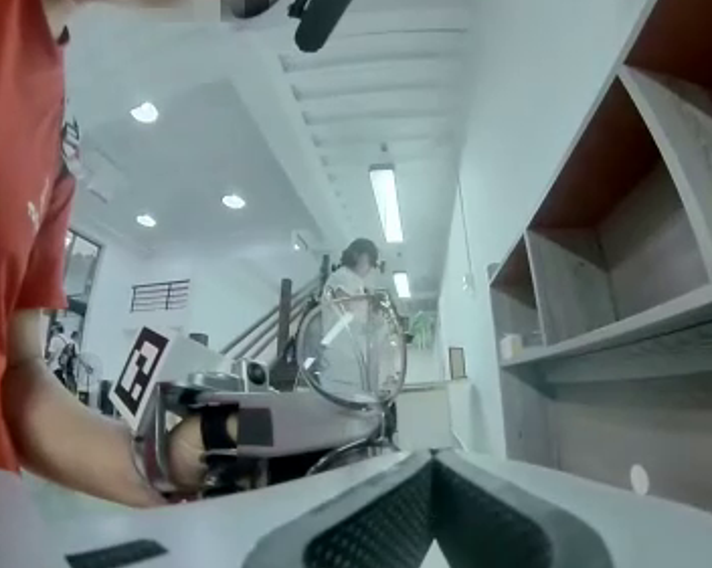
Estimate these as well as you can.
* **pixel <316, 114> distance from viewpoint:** 2257 millimeters.
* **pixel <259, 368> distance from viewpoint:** 231 millimeters.
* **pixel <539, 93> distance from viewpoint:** 614 millimeters.
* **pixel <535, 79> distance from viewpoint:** 628 millimeters.
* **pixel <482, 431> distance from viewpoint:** 1641 millimeters.
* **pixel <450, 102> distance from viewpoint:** 2018 millimeters.
